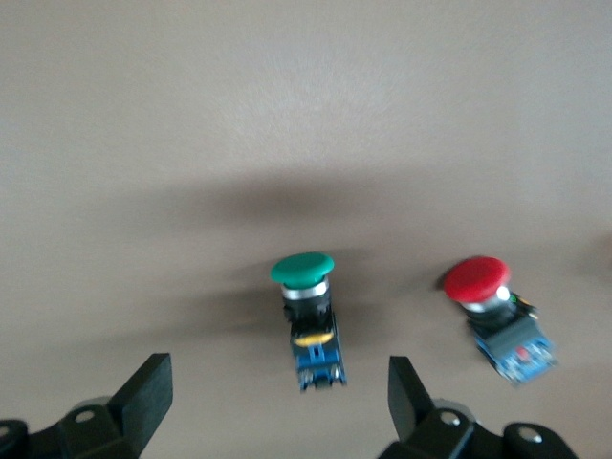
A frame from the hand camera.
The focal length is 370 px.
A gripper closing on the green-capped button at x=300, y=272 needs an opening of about 3.8 cm.
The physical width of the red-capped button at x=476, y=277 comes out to 3.8 cm.
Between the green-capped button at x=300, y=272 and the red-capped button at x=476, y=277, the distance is 10.8 cm.
